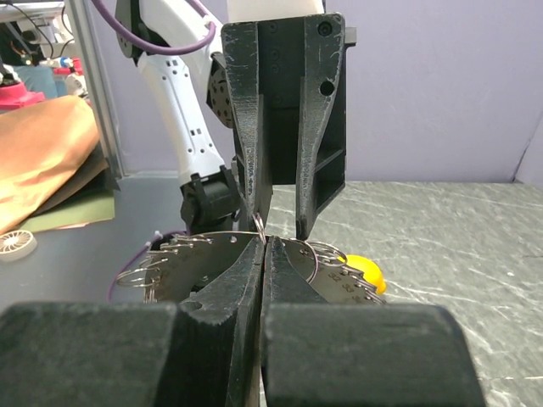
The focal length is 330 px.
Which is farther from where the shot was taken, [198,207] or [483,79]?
[483,79]

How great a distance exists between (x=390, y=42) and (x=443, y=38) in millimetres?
114

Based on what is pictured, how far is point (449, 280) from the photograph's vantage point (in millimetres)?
551

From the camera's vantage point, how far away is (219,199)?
0.496m

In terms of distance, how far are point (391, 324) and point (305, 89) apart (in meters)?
0.162

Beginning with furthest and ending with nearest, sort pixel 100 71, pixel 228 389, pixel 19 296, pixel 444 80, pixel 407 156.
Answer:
pixel 407 156 > pixel 444 80 > pixel 100 71 > pixel 19 296 > pixel 228 389

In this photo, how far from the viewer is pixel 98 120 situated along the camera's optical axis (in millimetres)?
719

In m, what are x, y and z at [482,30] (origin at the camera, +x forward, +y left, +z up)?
(0.698, -0.433, 0.363)

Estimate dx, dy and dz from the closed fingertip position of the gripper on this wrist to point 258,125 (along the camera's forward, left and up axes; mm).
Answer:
(27, 5, 59)

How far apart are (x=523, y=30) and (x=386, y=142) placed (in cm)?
35.6

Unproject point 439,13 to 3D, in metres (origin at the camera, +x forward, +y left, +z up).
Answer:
(0.675, -0.330, 0.386)

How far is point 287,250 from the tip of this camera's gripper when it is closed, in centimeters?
1.1

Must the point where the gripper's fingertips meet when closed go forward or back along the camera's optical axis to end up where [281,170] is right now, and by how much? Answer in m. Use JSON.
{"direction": "forward", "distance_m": 0.069}

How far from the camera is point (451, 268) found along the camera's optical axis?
1.890 ft

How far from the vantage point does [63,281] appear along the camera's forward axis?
509 millimetres

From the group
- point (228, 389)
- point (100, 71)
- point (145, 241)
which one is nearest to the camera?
point (228, 389)

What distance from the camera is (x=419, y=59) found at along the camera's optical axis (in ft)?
2.364

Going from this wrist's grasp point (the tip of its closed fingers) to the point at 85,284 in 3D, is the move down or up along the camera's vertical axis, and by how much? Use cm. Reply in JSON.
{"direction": "down", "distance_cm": 10.8}

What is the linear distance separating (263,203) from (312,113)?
0.175ft

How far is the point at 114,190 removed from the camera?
73.8 cm

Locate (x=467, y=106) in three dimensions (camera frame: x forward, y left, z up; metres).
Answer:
(0.785, -0.449, 0.228)

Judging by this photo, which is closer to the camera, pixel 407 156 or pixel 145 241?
pixel 145 241

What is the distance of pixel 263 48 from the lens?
0.190 m

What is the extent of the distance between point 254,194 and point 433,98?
29.71 inches

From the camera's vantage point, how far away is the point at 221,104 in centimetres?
34.3

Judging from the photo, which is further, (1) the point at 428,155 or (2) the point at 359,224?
(1) the point at 428,155

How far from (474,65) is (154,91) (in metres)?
0.683
